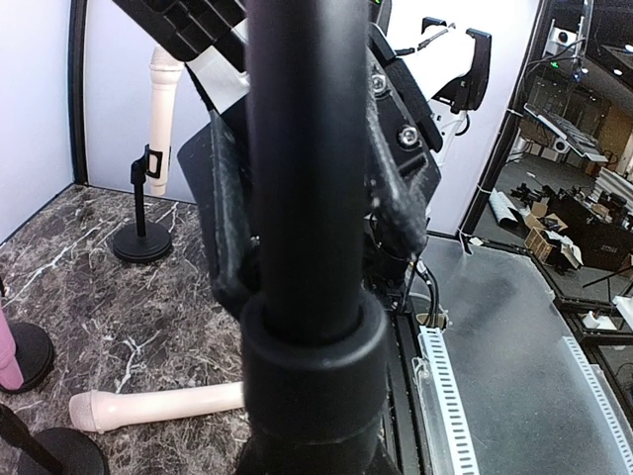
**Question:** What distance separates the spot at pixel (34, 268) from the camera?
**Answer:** The camera is 45.2 centimetres from the spot at pixel (34, 268).

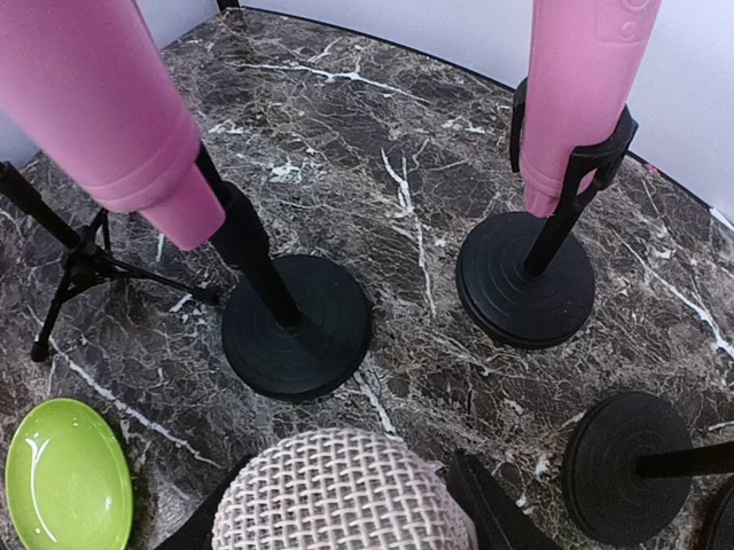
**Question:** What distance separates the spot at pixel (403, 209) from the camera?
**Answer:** The camera is 32.3 centimetres from the spot at pixel (403, 209).

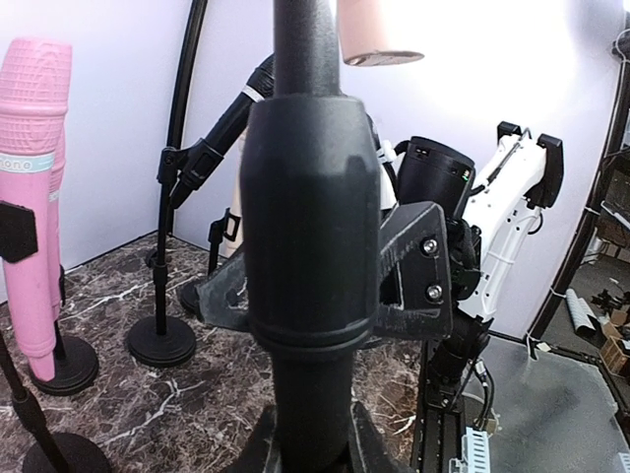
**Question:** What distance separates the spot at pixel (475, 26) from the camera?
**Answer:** The camera is 54.0 centimetres from the spot at pixel (475, 26).

